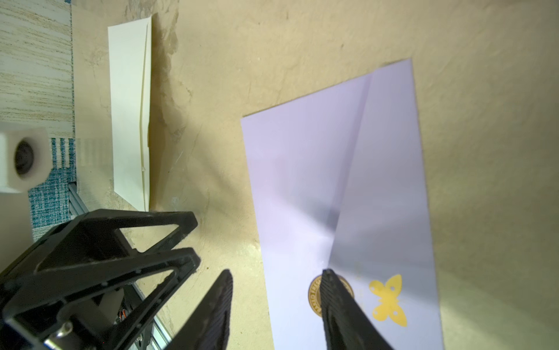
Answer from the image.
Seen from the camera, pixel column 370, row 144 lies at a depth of 107 millimetres.
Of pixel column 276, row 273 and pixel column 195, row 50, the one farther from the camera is pixel column 195, row 50.
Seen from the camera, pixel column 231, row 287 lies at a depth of 95 millimetres.
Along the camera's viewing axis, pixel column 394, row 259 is 106 millimetres out.
